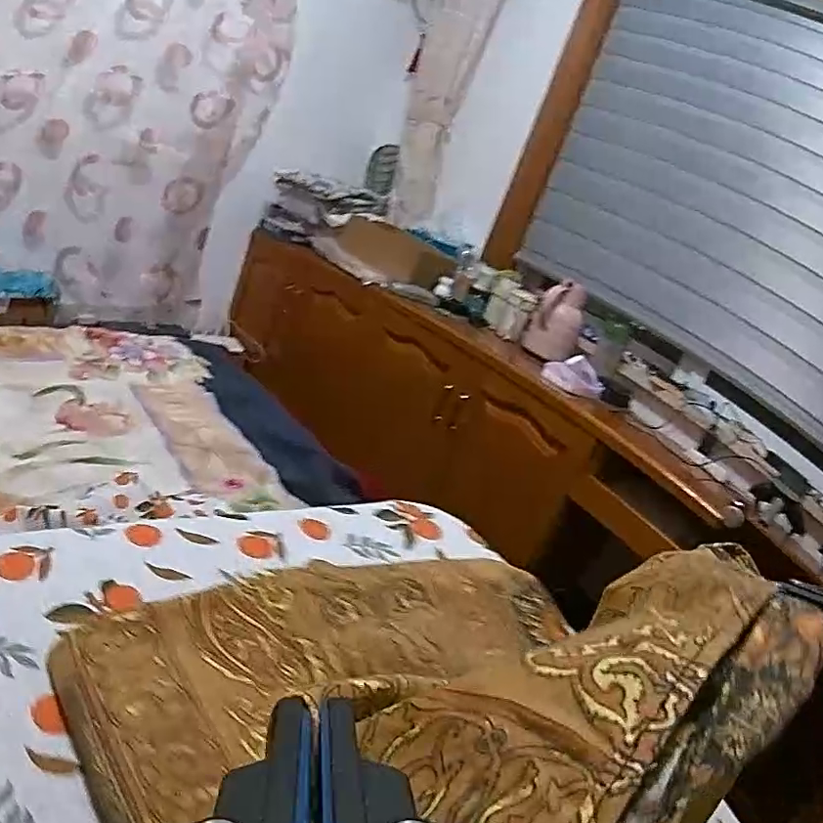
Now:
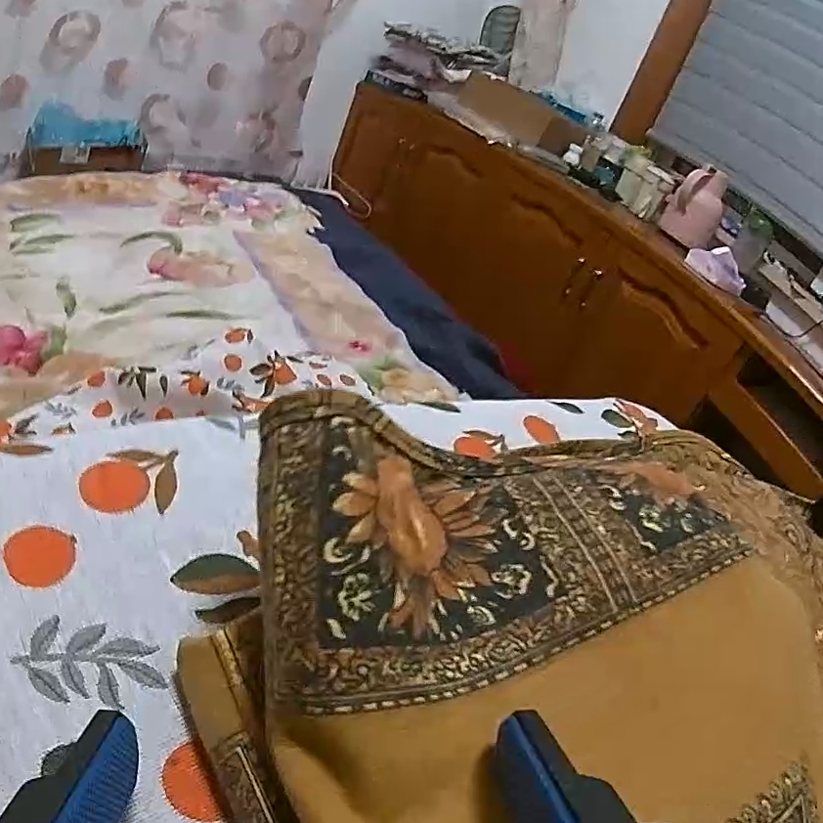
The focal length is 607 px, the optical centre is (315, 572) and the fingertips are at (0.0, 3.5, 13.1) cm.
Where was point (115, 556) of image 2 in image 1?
[14, 602]
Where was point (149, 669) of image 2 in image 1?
[29, 659]
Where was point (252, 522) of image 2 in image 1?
[96, 588]
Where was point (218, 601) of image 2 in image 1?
[73, 627]
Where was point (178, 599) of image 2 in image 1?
[48, 625]
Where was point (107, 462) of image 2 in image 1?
[10, 553]
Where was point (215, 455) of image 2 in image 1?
[74, 549]
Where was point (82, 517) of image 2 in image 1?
out of view
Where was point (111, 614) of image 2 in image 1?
[10, 631]
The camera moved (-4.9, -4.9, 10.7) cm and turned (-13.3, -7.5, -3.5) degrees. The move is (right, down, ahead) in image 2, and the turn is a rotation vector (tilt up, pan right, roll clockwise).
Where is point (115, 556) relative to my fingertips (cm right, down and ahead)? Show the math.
Match in image 1: (14, 602)
Lens distortion: significant, but it mostly cancels in the depth
With the camera's turn undone = (14, 602) rotated by (13.3, 7.5, 3.5) degrees = (106, 446)
Disparity in y = 446 − 556 = -110 px
Pixels from centre = 446 − 572 = -126 px
Depth = (focal length × move down − pixels from centre × move ahead) ÷ disparity = (607 × (-4.9) − (-126) × 10.7) ÷ (-110) = (-2974.3 − (-1348.2)) ÷ (-110) = -1626.1 ÷ (-110) = 14.8 cm
Right of the camera ≈ -5.0 cm
Down from the camera ≈ -0.4 cm
Offset = (right, down, depth) − fingertips = (-5.0, -0.4, 14.8) − (0.0, 3.5, 13.1) = (-5.0, -3.9, 1.7) cm
Is that point where the fingertips would close? no
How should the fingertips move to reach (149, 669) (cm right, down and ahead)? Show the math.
Match in image 1: (29, 659)
Lens distortion: significant, but it mostly cancels in the depth
With the camera's turn undone = (29, 659) rotated by (13.3, 7.5, 3.5) degrees = (122, 502)
Disparity in y = 502 − 669 = -167 px
Pixels from centre = 502 − 572 = -70 px
Depth = (focal length × move down − pixels from centre × move ahead) ÷ disparity = (607 × (-4.9) − (-70) × 10.7) ÷ (-167) = (-2974.3 − (-749)) ÷ (-167) = -2225.3 ÷ (-167) = 13.3 cm
Right of the camera ≈ -3.8 cm
Down from the camera ≈ 2.2 cm
Offset = (right, down, depth) − fingertips = (-3.8, 2.2, 13.3) − (0.0, 3.5, 13.1) = (-3.8, -1.3, 0.2) cm
Is that point where the fingertips would close? maybe
